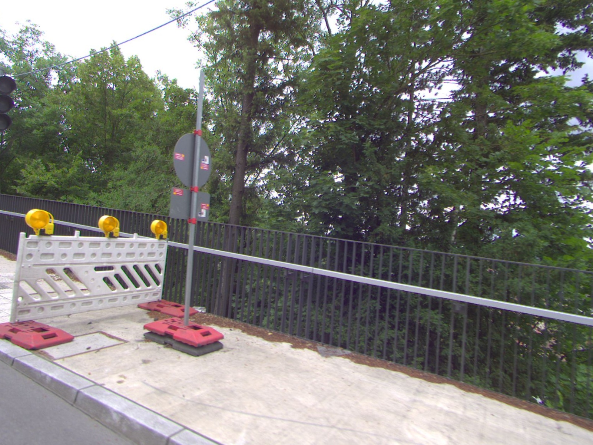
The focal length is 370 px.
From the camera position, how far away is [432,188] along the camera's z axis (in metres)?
6.54

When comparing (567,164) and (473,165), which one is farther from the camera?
(473,165)

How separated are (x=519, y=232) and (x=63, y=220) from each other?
944cm

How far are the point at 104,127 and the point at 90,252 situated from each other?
18346 millimetres

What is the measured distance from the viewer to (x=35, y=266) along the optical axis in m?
4.00

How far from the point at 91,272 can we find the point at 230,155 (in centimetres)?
586

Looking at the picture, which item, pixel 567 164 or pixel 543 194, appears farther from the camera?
pixel 543 194

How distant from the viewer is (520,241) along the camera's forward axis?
626cm

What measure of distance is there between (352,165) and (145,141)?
31.1ft

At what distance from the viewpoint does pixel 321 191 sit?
22.4 ft

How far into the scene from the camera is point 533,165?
25.9ft

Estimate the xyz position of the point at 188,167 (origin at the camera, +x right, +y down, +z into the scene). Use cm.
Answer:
(-123, -59, 410)

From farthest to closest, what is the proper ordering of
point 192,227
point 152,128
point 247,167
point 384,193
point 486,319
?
point 152,128
point 247,167
point 486,319
point 384,193
point 192,227

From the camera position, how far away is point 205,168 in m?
4.32

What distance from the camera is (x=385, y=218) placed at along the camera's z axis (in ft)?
21.2

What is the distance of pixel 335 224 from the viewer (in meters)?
6.93

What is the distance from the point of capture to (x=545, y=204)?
7.74 metres

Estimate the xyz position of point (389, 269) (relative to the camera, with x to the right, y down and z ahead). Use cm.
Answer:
(165, 80, 656)

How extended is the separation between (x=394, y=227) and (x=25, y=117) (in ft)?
62.7

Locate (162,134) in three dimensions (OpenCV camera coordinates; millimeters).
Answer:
(-5318, -3379, 14428)

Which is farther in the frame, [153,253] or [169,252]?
[169,252]

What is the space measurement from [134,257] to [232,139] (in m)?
5.61

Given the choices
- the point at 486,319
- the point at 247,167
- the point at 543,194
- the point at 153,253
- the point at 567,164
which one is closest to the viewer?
the point at 153,253
